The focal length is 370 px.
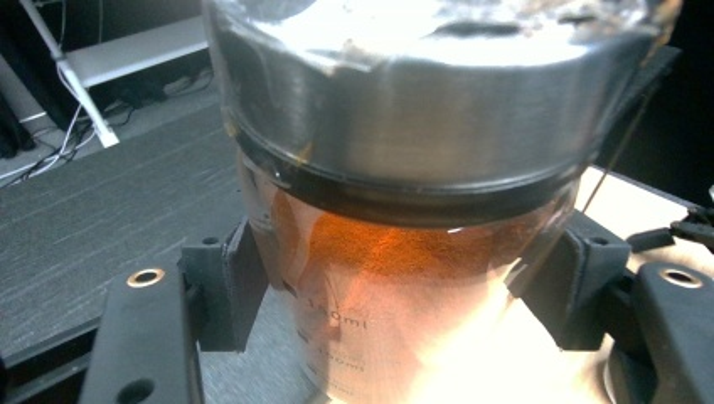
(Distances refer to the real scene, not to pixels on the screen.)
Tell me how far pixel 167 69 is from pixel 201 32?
1.070 feet

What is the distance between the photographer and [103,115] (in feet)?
6.012

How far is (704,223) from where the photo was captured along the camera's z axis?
0.364 meters

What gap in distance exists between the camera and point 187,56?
2.043 m

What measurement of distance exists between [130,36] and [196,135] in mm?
1817

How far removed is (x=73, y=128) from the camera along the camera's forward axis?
178.8 cm

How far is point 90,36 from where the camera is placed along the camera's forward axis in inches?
65.03

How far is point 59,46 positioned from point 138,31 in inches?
14.31

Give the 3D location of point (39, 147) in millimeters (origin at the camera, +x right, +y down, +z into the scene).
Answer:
(-1492, -259, 1702)

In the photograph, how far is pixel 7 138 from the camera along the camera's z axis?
5.406 ft

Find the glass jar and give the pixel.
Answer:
[396,278]

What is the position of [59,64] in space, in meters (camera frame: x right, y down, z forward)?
(-1.242, -0.575, 1.514)

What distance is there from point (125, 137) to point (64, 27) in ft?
1.643

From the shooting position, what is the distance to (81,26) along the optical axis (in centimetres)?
162.0

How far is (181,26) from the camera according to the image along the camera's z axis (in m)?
1.785
